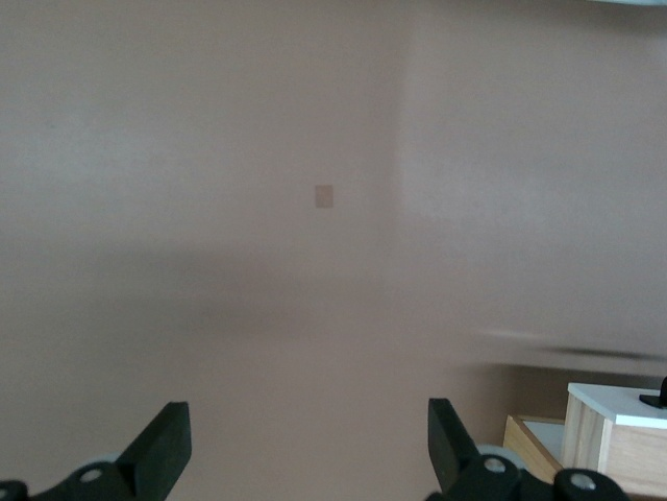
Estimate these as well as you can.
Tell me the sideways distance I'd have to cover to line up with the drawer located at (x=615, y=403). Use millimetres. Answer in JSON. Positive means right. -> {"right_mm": 285}
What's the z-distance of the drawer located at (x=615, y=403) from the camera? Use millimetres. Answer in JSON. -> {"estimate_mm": 396}
